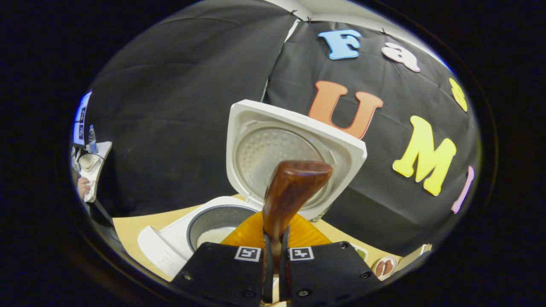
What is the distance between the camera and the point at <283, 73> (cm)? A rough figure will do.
The camera is 68 cm from the point at <283, 73>.

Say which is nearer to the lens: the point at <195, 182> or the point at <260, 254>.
The nearer one is the point at <260, 254>.

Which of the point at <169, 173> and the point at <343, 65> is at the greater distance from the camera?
The point at <169, 173>.

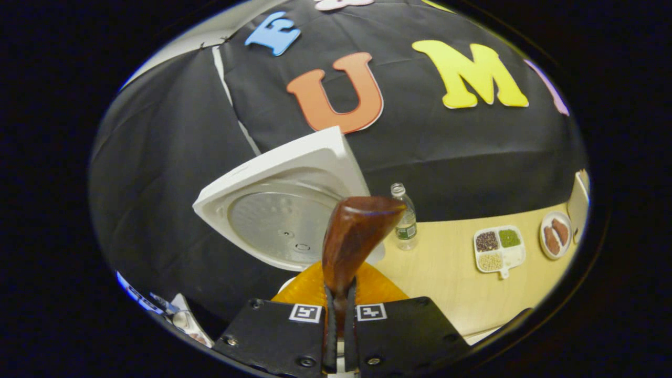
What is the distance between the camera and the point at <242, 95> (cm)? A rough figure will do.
The camera is 54 cm from the point at <242, 95>.

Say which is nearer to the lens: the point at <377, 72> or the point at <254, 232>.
The nearer one is the point at <254, 232>.

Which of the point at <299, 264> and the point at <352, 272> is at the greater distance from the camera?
The point at <299, 264>.

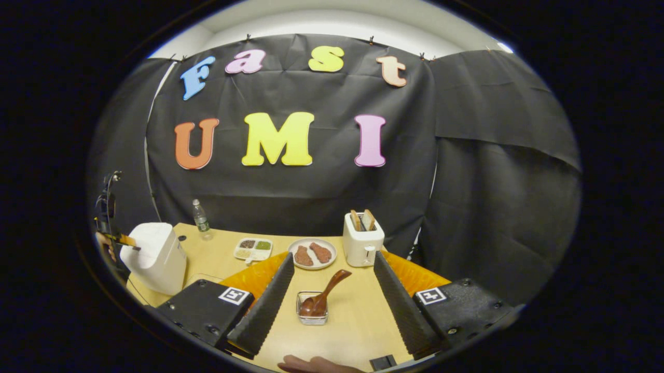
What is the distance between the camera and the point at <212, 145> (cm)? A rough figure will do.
The camera is 70 cm from the point at <212, 145>.

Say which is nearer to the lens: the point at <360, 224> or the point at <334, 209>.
The nearer one is the point at <360, 224>.

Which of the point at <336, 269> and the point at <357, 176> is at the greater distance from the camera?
The point at <357, 176>.

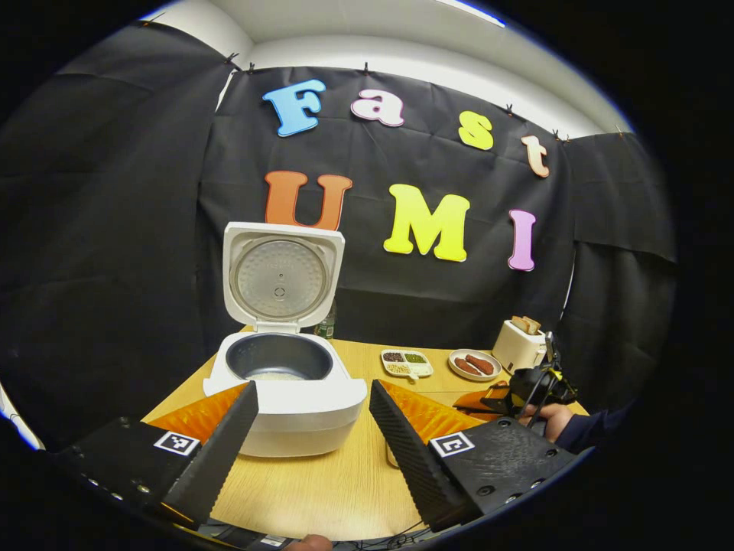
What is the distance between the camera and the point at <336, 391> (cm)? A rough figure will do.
The camera is 27 cm from the point at <336, 391>.

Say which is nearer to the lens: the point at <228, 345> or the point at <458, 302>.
The nearer one is the point at <228, 345>.

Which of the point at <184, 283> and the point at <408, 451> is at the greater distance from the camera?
The point at <184, 283>.

